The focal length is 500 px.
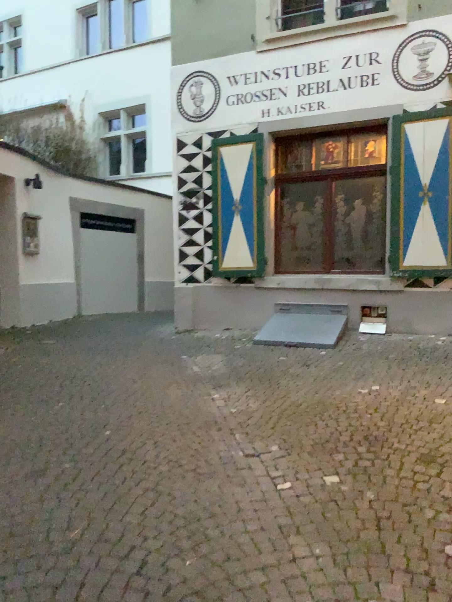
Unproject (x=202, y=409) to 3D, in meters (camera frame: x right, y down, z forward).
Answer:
(-0.18, 0.89, 3.87)

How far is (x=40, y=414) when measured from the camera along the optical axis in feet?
11.7

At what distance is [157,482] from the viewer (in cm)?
262

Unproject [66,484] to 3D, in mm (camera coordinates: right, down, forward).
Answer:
(-804, 962, 2523)

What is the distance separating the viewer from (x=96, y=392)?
13.6 ft

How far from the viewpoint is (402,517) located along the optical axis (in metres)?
2.30

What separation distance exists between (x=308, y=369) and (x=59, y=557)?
3293 millimetres

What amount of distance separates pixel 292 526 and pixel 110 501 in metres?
0.86

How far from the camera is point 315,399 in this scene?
3.97 meters

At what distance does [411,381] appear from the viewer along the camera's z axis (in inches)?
166

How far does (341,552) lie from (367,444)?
111 cm

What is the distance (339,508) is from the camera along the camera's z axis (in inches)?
94.5

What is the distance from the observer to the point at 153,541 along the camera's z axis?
2086mm

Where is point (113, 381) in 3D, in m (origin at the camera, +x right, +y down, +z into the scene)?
(-1.01, 0.78, 4.52)

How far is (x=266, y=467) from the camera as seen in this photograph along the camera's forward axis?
112 inches

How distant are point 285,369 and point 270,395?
80 cm

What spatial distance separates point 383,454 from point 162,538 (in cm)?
147
